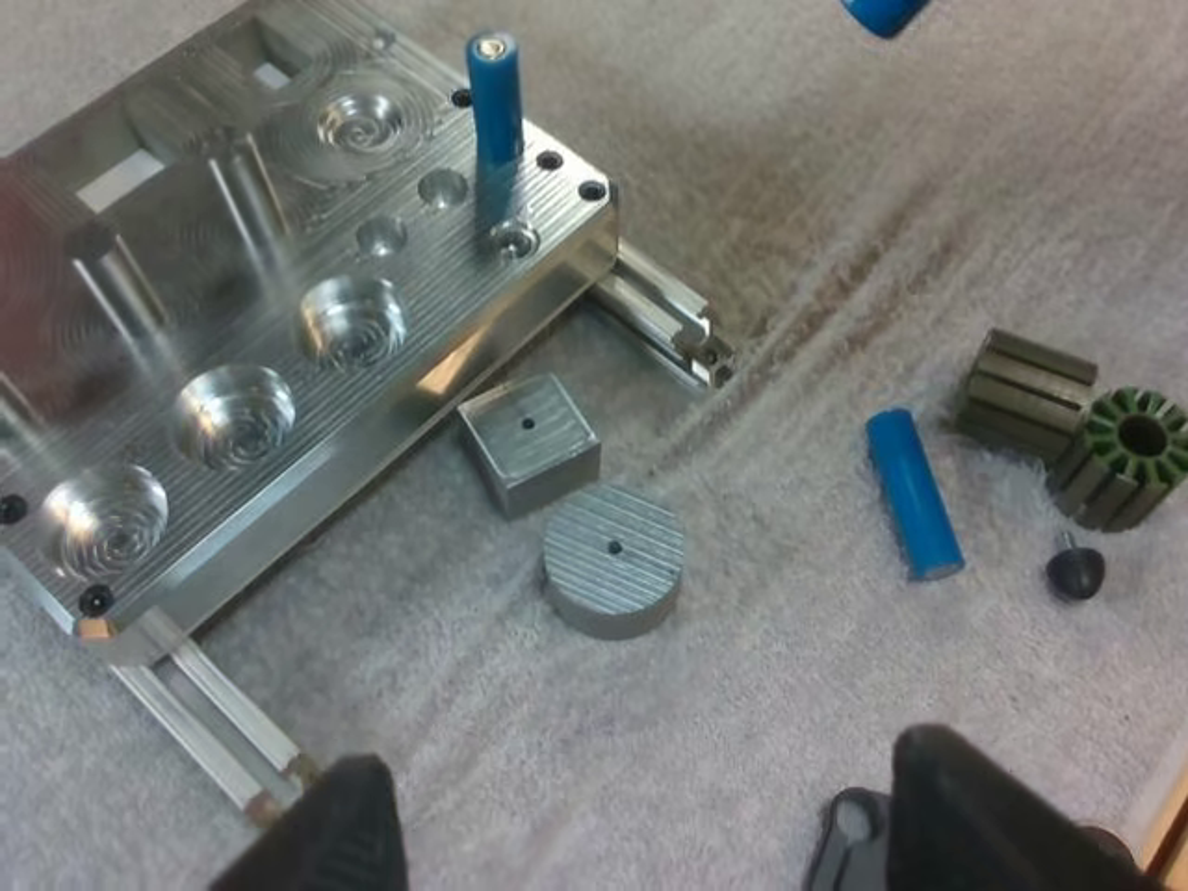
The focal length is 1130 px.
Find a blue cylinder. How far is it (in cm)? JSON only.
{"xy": [897, 450], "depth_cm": 42.4}
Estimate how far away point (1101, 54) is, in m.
0.542
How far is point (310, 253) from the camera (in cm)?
41.2
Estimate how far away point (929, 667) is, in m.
0.402
